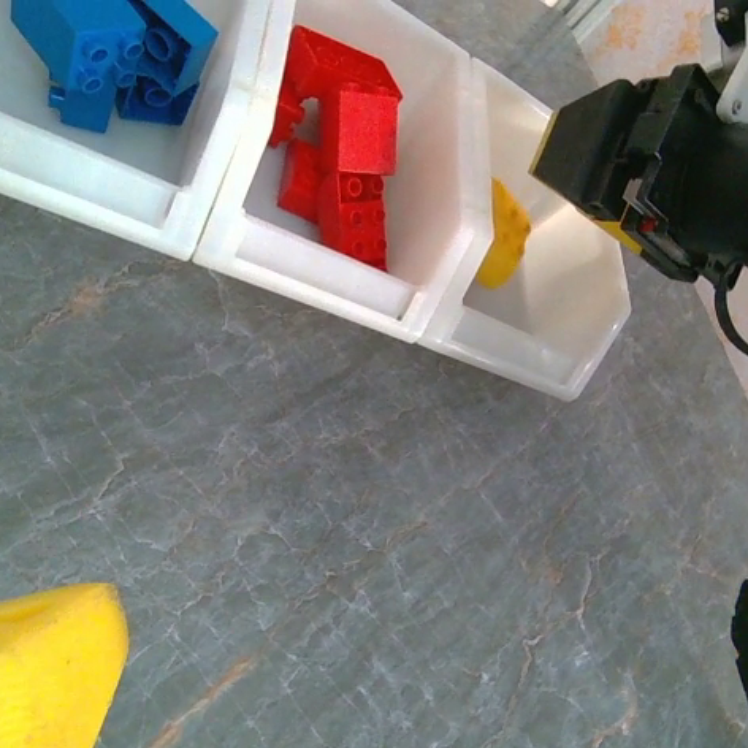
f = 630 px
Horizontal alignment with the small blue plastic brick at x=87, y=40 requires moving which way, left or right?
left
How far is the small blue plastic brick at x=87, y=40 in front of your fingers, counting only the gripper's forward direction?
8.1 inches
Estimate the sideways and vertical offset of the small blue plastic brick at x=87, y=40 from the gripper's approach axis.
left: 5.3 inches, up: 3.4 inches
